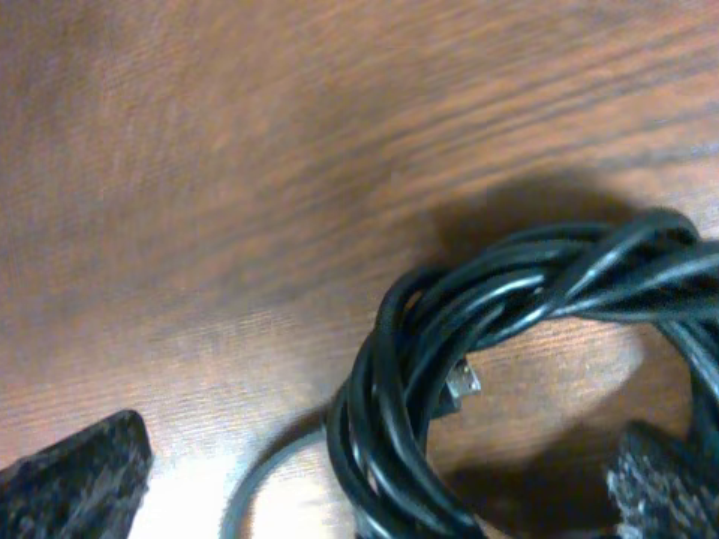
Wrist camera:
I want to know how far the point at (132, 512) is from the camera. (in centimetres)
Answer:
It's about 9.1 cm away.
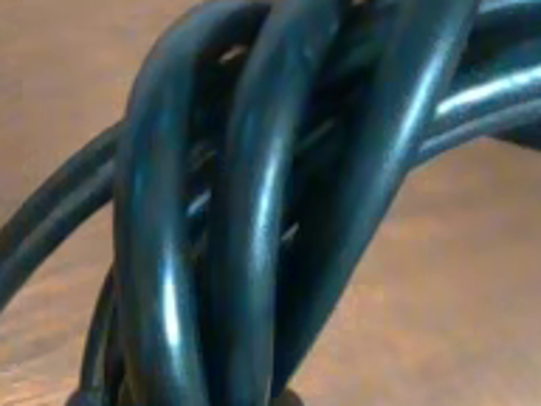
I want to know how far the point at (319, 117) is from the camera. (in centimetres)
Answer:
It's about 9.1 cm away.
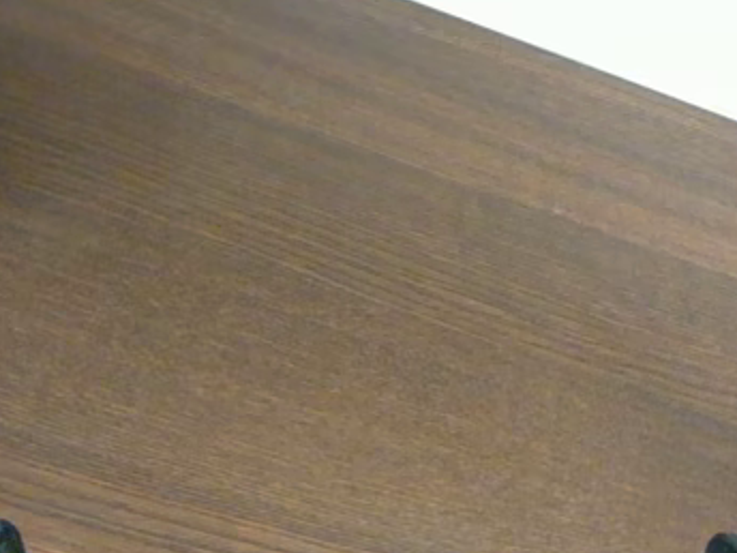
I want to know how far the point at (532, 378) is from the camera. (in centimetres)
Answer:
It's about 40.4 cm away.
